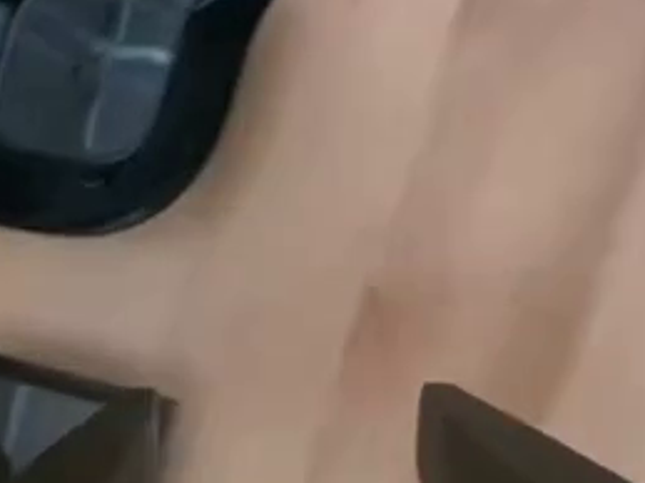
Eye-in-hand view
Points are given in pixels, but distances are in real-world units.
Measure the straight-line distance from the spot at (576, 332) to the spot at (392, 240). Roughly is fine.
5 cm

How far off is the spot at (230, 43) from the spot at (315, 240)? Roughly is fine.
5 cm

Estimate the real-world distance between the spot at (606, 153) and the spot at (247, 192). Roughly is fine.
8 cm

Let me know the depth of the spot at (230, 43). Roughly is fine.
18 cm

